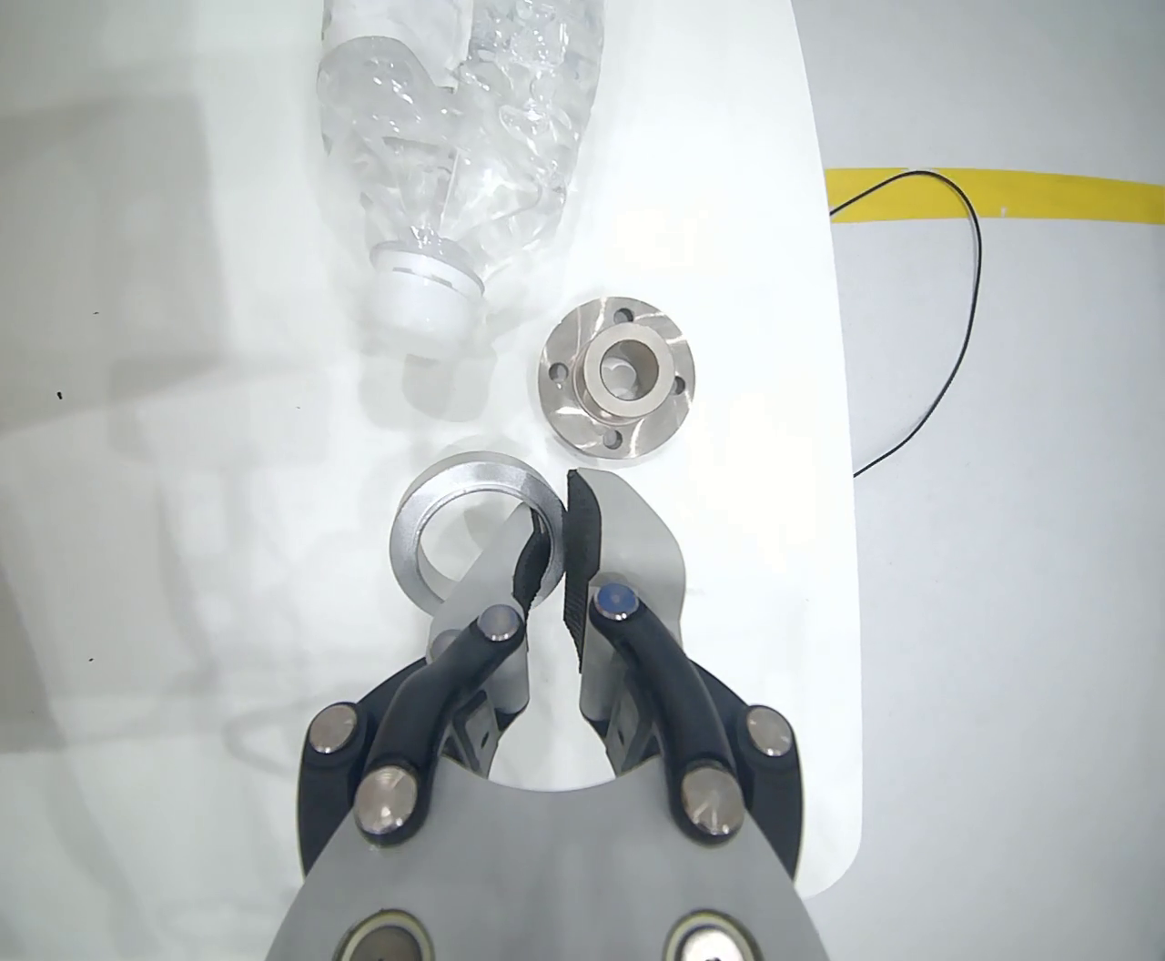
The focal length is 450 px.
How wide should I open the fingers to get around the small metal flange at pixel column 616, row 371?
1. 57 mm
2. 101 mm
1
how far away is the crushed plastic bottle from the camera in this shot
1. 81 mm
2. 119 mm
2
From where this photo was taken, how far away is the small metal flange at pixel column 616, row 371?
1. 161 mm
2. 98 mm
1
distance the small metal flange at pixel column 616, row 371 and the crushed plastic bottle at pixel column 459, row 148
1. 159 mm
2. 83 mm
2
